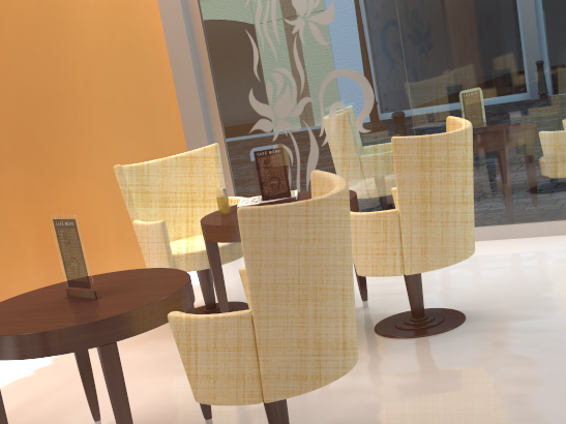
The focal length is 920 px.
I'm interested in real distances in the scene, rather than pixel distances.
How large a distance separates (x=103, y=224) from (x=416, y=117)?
2.28 meters

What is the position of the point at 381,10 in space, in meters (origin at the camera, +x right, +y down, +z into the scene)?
(0.67, -1.37, 6.40)

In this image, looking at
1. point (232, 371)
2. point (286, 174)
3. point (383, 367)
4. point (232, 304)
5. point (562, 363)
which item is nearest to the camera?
point (232, 371)

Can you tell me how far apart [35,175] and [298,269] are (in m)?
3.25

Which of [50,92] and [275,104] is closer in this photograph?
[50,92]

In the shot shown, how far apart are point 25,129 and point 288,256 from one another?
3.29m

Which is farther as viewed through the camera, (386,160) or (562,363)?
(386,160)

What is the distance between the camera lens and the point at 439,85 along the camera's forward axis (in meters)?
6.33

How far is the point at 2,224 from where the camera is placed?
17.9 ft

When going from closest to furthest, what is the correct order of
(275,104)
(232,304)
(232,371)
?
(232,371), (232,304), (275,104)

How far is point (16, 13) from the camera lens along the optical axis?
5741 millimetres

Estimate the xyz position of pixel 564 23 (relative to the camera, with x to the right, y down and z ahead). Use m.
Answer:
(1.78, -1.19, 5.88)

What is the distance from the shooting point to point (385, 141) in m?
6.59

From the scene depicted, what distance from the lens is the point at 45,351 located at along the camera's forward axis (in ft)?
10.4

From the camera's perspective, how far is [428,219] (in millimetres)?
4321

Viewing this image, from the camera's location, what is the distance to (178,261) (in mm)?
5387

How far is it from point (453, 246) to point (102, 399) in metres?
1.86

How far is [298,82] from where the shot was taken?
6797mm

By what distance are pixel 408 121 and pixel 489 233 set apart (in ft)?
3.17

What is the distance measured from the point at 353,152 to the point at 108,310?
3704 mm

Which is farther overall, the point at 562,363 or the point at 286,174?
the point at 286,174

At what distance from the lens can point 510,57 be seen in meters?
6.08

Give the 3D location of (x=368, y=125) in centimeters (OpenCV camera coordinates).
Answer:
(62, -61, 662)
